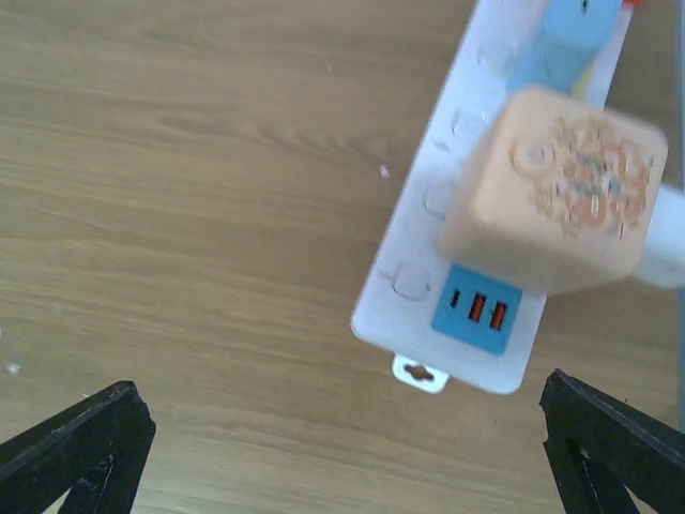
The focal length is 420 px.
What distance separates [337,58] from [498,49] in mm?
91

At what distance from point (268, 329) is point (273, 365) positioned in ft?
0.060

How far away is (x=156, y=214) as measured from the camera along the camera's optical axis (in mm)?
229

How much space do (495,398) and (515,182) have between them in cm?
11.9

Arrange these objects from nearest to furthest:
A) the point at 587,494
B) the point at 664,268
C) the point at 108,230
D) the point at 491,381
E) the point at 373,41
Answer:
the point at 587,494 → the point at 491,381 → the point at 664,268 → the point at 108,230 → the point at 373,41

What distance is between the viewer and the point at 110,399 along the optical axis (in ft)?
0.261

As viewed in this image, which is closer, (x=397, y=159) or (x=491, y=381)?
(x=491, y=381)

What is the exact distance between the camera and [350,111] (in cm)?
24.1

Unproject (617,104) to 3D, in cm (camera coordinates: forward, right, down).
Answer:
(24.0, 15.8, -8.9)

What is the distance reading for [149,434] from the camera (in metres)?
0.093

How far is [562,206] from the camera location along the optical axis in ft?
0.431

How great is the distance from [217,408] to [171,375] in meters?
0.029

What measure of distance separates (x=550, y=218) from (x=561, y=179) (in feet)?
0.045

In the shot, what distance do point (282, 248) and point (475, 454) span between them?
0.459 feet

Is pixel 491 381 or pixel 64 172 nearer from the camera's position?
pixel 491 381

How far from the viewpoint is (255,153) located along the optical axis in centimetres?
23.6

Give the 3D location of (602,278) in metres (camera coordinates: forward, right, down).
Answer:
(0.137, 0.085, 0.007)

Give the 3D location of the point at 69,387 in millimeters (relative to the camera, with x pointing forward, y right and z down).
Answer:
(210, -139, 65)

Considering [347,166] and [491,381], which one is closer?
[491,381]

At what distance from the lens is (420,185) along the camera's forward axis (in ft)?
0.648

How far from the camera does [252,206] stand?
229 mm

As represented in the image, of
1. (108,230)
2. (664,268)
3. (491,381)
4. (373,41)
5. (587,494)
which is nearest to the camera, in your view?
(587,494)

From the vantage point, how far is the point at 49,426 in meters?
0.069
